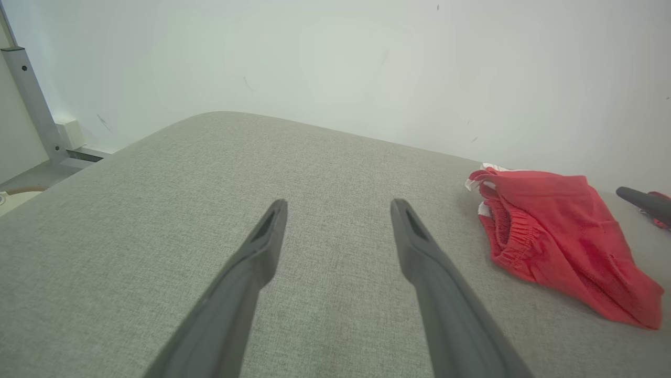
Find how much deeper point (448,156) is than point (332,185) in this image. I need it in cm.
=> My estimate is 15.2 centimetres.
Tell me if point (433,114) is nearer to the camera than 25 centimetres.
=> nope
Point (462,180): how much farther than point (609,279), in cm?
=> 16.9 centimetres.
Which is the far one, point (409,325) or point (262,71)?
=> Point (262,71), it's more distant.
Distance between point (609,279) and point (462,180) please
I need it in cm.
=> roughly 20.0 centimetres
